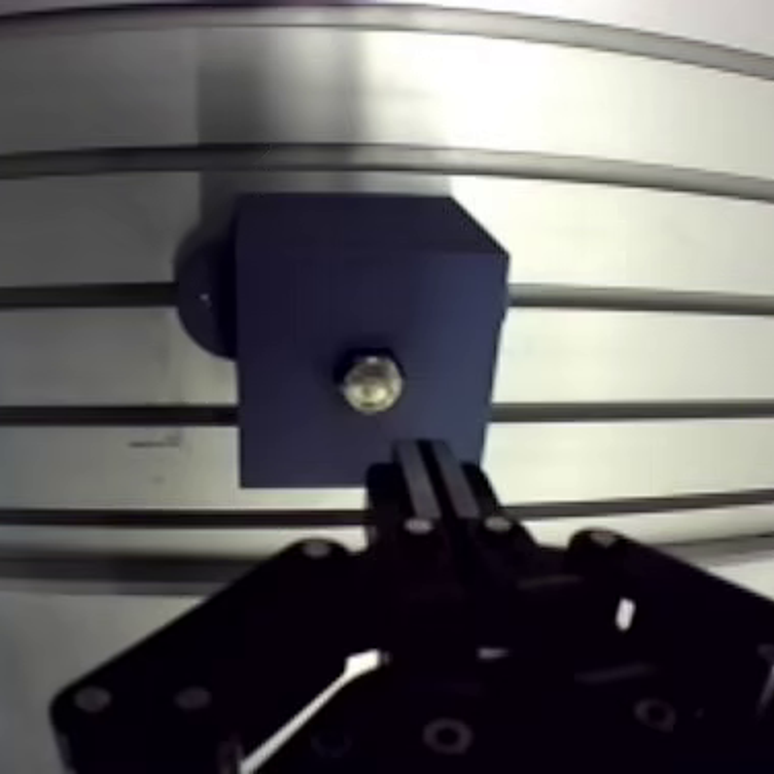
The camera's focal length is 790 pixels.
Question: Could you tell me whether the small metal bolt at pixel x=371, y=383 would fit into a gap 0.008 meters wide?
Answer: nope

